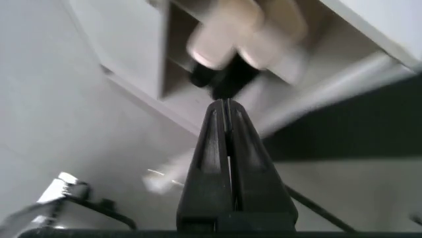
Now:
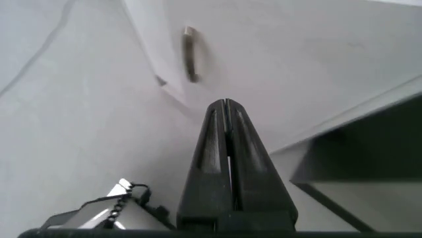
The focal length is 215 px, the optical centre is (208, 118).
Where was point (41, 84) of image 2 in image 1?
out of view
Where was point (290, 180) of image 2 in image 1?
hidden
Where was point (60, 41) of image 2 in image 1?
out of view
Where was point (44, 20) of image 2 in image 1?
out of view
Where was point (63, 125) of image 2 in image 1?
out of view
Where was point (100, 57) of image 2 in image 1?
[27, 41]
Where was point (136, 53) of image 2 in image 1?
[74, 38]
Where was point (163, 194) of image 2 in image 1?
[115, 189]
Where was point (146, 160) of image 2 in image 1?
[94, 156]
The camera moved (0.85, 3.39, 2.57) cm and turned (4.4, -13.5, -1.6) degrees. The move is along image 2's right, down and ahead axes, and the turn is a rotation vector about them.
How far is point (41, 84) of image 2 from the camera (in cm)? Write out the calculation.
In image 1: out of view, so can't triangulate
Estimated depth: about 102.3 cm
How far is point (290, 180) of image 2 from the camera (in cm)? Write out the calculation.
In image 1: hidden, so can't triangulate
Estimated depth: about 89.3 cm
